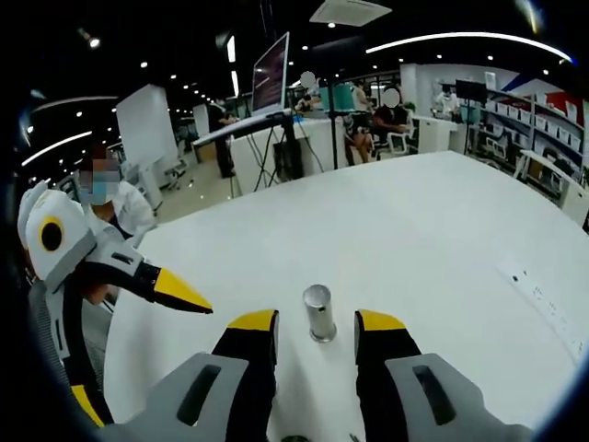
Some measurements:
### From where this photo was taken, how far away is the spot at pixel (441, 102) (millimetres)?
3009 millimetres

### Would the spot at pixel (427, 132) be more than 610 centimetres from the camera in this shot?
no

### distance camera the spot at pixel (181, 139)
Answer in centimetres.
354.8 centimetres

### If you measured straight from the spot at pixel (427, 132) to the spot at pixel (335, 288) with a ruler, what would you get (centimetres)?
347.2 centimetres

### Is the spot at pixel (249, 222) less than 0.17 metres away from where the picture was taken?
no

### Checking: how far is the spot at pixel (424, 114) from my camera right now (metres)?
3.773 metres

